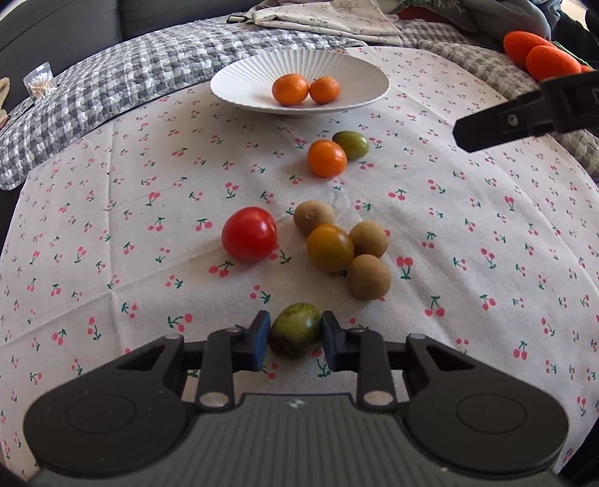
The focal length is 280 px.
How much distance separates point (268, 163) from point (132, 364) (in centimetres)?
21.2

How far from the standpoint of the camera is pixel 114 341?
0.518 feet

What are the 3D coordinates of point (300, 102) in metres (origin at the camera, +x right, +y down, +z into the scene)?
(0.006, -0.175, 0.292)

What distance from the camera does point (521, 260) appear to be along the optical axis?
0.595 feet

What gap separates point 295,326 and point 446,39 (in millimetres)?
774

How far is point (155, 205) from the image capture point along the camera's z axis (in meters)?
0.227

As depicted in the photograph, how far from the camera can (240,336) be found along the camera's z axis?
10.7cm

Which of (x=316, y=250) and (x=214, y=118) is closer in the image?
(x=316, y=250)

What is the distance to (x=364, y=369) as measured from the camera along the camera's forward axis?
75 mm

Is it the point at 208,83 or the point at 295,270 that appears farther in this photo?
the point at 208,83

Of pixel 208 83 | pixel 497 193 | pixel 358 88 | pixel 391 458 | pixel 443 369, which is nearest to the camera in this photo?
pixel 391 458

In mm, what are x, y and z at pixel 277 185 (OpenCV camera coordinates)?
(-16, -56, 231)

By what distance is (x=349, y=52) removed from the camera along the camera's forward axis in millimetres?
389

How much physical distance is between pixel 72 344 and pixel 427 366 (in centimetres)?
22.9

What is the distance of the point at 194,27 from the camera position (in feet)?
1.752

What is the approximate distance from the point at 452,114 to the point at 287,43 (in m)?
0.296

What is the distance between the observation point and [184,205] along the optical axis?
0.738ft

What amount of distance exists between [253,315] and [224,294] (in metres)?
0.025

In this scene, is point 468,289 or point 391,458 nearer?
point 391,458

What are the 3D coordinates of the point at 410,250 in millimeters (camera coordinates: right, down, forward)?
(84, -1, 193)

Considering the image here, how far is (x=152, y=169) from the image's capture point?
0.255 m

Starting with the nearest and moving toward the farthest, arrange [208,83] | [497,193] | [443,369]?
[443,369], [497,193], [208,83]

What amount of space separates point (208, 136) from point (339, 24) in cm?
43.7
